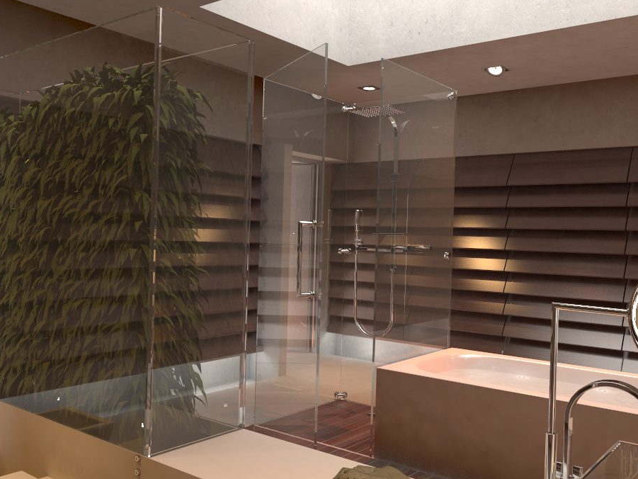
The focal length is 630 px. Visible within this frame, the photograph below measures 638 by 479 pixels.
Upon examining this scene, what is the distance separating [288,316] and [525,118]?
3.13 meters

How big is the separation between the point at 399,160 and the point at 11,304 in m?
2.19

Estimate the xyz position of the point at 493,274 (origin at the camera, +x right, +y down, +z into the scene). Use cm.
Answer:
(158, 32, 563)

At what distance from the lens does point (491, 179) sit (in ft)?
18.3

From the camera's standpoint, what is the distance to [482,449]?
9.99 feet

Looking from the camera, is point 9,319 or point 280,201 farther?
point 280,201

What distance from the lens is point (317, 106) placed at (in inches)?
129

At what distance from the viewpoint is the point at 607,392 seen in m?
3.35

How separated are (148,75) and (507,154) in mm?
4467

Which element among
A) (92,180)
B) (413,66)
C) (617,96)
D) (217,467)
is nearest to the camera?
(217,467)

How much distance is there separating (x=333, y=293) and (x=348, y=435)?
1.12 meters

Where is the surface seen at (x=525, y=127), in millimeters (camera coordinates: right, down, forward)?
(1811, -983, 5460)

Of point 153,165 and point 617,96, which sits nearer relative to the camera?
point 153,165

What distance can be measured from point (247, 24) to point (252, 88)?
2.16 m

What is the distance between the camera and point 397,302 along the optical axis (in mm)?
3624

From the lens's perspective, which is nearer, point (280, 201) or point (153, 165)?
point (153, 165)

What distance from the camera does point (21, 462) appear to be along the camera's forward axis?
6.91ft

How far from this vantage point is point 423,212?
3.84m

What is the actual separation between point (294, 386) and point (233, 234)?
1.76m

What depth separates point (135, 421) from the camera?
172 cm

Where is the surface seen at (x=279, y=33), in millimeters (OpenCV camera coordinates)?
(-259, -1349, 4130)

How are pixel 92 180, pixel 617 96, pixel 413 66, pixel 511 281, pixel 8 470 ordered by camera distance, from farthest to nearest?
pixel 511 281
pixel 617 96
pixel 413 66
pixel 8 470
pixel 92 180

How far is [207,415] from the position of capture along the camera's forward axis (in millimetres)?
1832
